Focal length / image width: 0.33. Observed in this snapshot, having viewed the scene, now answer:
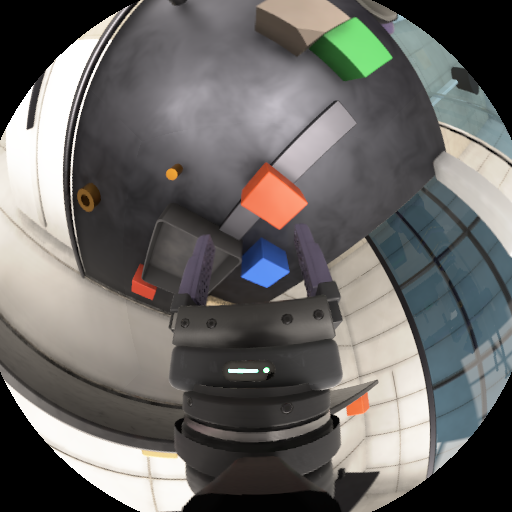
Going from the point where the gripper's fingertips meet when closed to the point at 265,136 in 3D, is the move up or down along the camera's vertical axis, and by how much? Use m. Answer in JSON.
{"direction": "up", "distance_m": 0.130}

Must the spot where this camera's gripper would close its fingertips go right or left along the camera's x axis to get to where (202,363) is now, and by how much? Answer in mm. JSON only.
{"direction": "left", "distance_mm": 18}

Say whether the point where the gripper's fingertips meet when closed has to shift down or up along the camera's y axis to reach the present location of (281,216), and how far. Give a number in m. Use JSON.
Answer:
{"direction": "up", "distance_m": 0.032}

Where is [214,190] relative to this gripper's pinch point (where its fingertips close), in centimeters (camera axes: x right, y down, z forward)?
(-5.6, -7.8, 9.3)

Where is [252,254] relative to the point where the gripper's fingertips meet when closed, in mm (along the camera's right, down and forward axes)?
(-3, 12, 157)

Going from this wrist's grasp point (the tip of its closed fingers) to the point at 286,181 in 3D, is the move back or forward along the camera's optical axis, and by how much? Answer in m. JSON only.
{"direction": "forward", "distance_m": 0.048}

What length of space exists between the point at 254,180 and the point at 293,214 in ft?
0.197

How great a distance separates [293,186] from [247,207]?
6.1 centimetres

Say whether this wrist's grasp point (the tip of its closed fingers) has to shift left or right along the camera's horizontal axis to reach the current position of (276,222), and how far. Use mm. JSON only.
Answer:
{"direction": "right", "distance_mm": 27}

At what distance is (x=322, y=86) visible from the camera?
0.379 feet

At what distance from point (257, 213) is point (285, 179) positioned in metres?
0.053

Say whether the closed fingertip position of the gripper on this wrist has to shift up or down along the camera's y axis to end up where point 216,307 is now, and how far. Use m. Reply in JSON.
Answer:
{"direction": "down", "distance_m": 0.038}

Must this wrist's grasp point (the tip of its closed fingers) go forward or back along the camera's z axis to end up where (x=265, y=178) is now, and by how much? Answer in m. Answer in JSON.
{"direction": "forward", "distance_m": 0.029}

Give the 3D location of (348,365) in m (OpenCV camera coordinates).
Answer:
(0.724, 0.857, 0.992)

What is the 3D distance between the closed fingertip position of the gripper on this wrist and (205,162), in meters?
0.139

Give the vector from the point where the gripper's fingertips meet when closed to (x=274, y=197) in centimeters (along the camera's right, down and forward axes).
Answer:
(2.3, -4.9, 4.6)

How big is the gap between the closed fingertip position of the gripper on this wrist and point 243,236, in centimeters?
15.9

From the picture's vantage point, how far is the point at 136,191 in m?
0.207

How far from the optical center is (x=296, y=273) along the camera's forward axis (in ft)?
1.207

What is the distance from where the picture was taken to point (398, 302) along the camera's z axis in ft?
3.333
